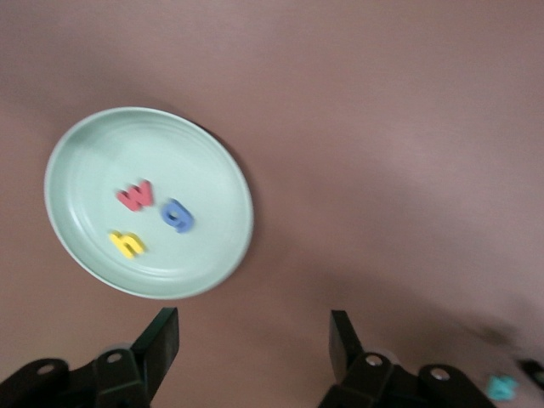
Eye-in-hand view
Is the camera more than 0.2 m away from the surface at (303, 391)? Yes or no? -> yes
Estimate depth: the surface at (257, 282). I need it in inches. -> ~14.8 in
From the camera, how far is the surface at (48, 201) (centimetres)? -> ~31.2 cm
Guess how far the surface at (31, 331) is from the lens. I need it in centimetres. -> ~40.6 cm
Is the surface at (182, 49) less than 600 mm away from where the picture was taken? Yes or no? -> yes
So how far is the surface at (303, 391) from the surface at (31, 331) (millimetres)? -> ~356 mm
